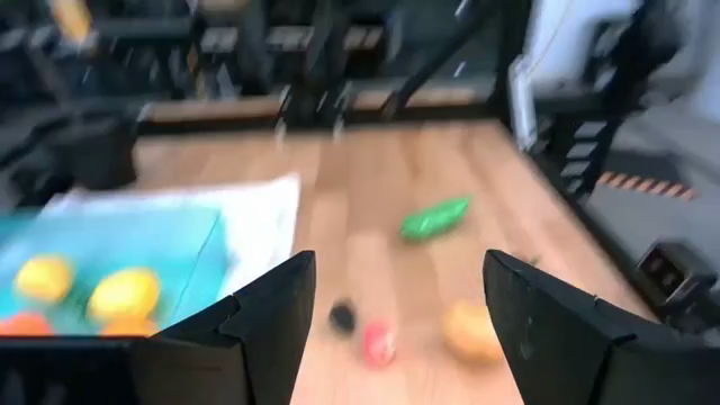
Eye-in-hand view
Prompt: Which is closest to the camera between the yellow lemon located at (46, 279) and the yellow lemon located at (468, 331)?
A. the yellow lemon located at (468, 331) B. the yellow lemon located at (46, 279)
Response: A.

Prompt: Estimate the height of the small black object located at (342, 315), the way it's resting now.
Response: 20 mm

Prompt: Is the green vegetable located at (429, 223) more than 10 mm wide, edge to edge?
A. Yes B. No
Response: A.

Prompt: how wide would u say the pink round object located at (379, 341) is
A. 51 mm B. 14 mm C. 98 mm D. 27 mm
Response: D.

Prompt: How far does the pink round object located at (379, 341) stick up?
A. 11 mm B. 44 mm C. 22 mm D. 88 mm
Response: C.

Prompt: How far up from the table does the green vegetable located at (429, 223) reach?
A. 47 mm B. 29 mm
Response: B.

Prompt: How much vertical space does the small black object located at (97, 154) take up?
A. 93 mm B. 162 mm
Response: A.

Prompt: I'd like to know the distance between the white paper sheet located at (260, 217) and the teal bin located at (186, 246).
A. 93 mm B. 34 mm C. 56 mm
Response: A.

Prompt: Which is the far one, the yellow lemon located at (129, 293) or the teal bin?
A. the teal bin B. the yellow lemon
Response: A.

